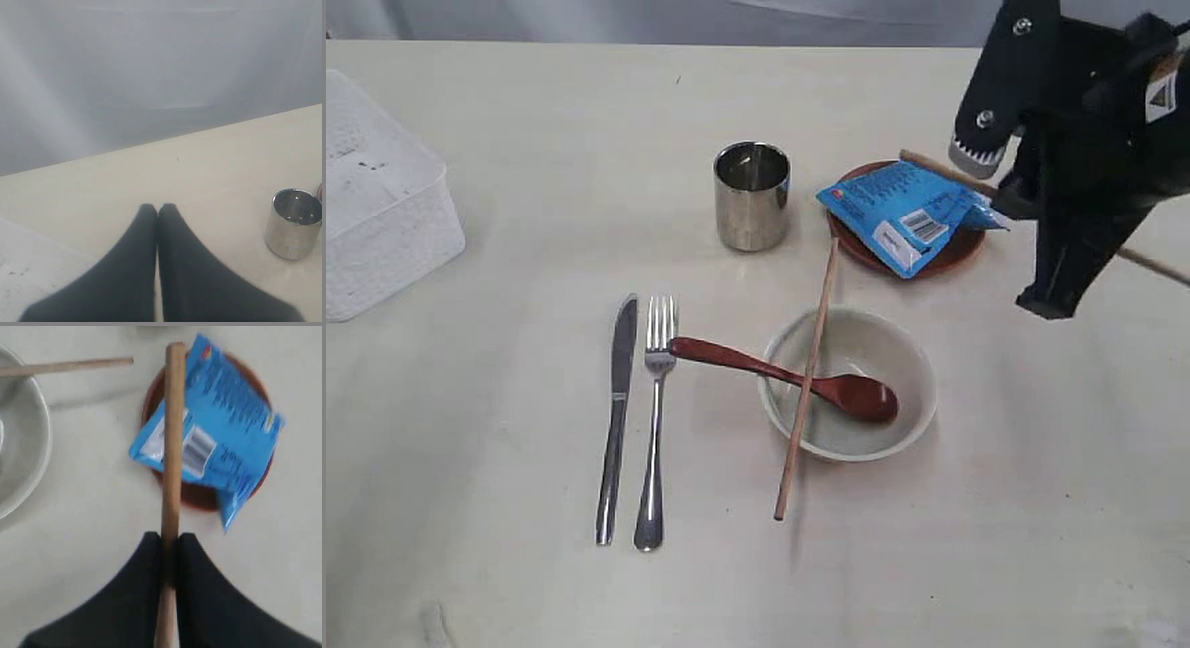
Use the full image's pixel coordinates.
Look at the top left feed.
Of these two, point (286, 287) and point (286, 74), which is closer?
point (286, 287)

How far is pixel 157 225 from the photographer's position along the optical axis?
98mm

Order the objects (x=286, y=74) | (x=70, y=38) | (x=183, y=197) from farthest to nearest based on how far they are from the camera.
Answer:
1. (x=286, y=74)
2. (x=70, y=38)
3. (x=183, y=197)

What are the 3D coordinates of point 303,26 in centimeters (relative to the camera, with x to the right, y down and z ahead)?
(40.6, -38.5, 94.0)

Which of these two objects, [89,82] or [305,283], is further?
[89,82]

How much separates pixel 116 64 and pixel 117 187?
399mm

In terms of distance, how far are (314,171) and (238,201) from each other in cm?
16.6

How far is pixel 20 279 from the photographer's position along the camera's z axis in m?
0.469

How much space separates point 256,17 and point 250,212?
0.599m

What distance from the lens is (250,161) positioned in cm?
64.9

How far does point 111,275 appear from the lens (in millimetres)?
70

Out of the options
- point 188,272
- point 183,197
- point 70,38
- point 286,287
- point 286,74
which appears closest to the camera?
point 188,272

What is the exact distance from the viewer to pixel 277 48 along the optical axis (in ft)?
3.164

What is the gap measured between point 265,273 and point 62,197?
36.2cm

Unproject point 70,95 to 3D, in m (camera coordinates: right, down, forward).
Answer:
(-0.240, -0.176, 0.874)

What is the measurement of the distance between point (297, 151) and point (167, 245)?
63.8cm

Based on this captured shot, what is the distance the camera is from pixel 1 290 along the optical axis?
1.502ft

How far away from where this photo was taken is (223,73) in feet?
3.200

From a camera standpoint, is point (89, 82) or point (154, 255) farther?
point (89, 82)

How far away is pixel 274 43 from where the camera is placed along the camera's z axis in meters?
0.952

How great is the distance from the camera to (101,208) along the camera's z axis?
574mm

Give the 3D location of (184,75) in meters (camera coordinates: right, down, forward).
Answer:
(0.069, -0.246, 0.948)

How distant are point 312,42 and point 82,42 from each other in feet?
2.196
